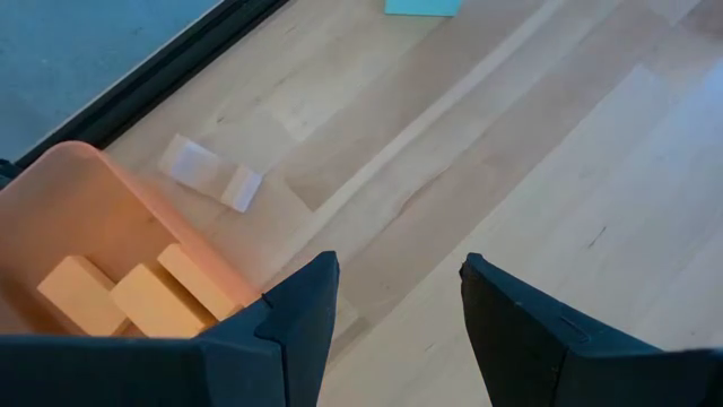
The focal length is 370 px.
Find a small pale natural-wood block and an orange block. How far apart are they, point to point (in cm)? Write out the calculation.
Small pale natural-wood block: at (76, 286), depth: about 24.7 cm
Orange block: at (174, 259), depth: about 23.8 cm
Gap in the image plane: about 7.6 cm
Depth gap = 24.7 - 23.8 = 0.9 cm
Distance = sqrt(gap in the image plane^2 + depth gap^2) = sqrt(7.6^2 + 0.9^2) = 7.7 cm
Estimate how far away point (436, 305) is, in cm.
27.7
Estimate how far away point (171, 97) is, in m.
0.29
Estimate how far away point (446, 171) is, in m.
0.29
